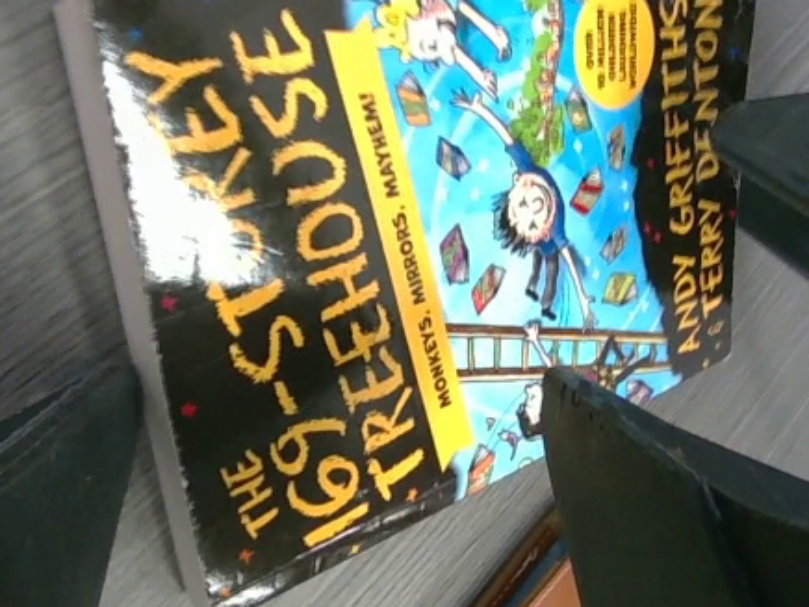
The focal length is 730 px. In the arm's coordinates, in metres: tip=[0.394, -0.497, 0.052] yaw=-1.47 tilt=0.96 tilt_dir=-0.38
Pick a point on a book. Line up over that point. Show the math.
Book: pixel (338, 164)
Going straight down, the gripper lands at: (317, 373)
Gap right in the image ≈ 0.002 m
Gap up in the image ≈ 0.044 m
Image right, in the arm's axes = (cos(yaw), sin(yaw)) = (cos(-1.47), sin(-1.47)) = (0.101, -0.995)
Image up, in the arm's axes = (-sin(yaw), cos(yaw)) = (0.995, 0.101)
Move = gap right * image right + gap up * image up = 0.002 * (0.101, -0.995) + 0.044 * (0.995, 0.101) = (0.044, 0.002) m
New position = tip + move = (0.394, -0.497) + (0.044, 0.002) = (0.438, -0.495) m
Distance to move = sqrt(0.044^2 + 0.002^2) = 0.044 m
Already lined up (within 0.02 m)? 0.044 >= 0.02, so no
